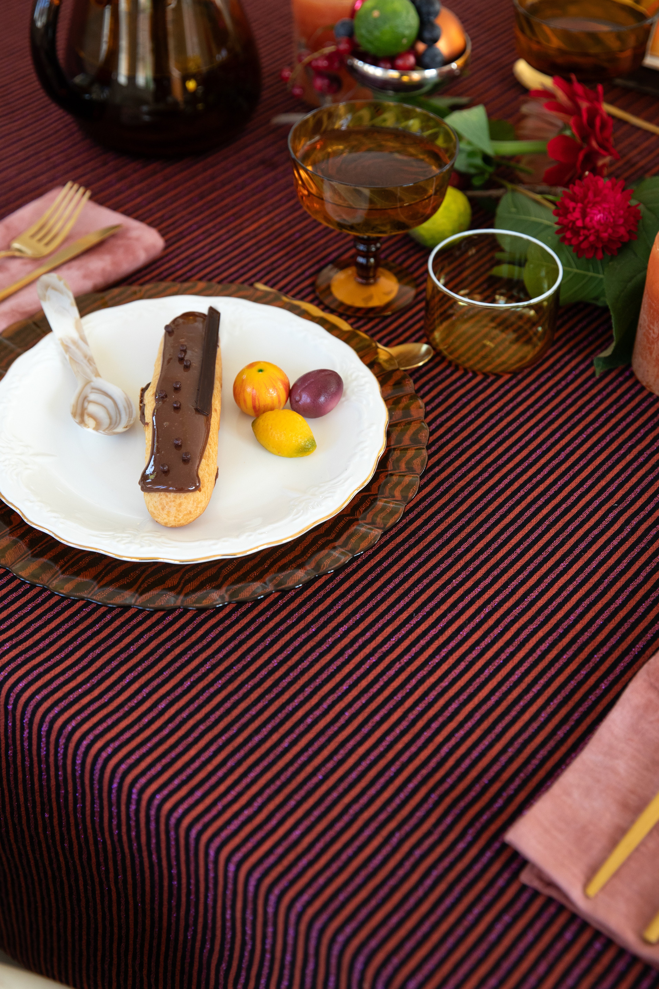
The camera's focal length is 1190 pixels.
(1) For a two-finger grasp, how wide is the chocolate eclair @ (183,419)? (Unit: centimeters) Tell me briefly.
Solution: For the chocolate eclair @ (183,419), the width is 4.2 centimeters.
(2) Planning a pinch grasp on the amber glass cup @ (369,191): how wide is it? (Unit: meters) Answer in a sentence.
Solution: The estimated width of the amber glass cup @ (369,191) is 0.091 meters.
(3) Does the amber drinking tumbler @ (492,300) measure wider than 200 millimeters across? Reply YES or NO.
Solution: NO.
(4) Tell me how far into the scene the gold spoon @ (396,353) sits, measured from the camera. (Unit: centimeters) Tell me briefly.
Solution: The depth of the gold spoon @ (396,353) is 74.8 centimeters.
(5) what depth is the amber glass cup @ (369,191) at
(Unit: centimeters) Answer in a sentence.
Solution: The distance between the lens and the amber glass cup @ (369,191) is 70.2 centimeters.
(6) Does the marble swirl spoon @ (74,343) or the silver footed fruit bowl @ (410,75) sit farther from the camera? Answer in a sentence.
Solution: Measured from the camera, the farther of the marble swirl spoon @ (74,343) and the silver footed fruit bowl @ (410,75) is the silver footed fruit bowl.
